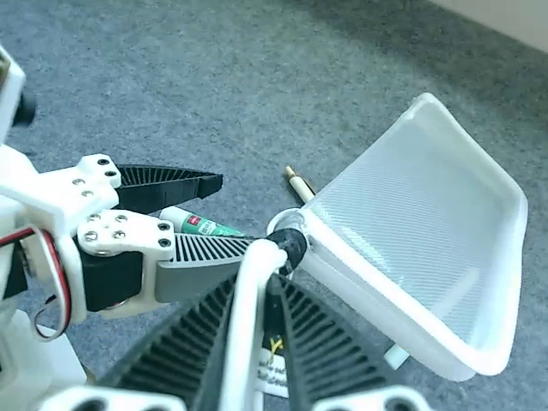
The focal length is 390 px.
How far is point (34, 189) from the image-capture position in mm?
136

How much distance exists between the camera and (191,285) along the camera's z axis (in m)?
0.168

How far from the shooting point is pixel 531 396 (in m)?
0.256

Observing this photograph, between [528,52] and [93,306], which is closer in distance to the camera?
[93,306]

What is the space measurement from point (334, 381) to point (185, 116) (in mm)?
343

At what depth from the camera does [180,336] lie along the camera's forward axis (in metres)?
0.094

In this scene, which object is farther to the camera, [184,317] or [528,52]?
[528,52]

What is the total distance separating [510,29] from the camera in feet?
1.364

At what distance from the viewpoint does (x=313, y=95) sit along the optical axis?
0.389 meters

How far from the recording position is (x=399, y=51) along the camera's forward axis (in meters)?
0.415

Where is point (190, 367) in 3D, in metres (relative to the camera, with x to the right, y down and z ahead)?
(-0.021, 0.036, 0.086)

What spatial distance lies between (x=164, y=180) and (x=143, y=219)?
0.046 metres

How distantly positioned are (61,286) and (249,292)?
76mm

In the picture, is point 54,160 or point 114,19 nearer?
point 54,160

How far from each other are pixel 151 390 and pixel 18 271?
0.107 m

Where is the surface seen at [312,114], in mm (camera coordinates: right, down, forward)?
(27, -90, 377)

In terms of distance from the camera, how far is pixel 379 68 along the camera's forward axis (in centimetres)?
40.4

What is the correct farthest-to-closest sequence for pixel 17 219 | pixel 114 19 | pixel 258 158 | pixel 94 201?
pixel 114 19 > pixel 258 158 > pixel 94 201 > pixel 17 219

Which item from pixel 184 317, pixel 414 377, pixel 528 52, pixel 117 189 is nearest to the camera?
pixel 184 317

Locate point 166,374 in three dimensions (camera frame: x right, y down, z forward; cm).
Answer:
(-2.5, 3.6, 8.2)

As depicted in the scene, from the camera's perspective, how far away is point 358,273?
0.539 feet

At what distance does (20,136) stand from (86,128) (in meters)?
0.064

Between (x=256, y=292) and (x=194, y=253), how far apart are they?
61mm
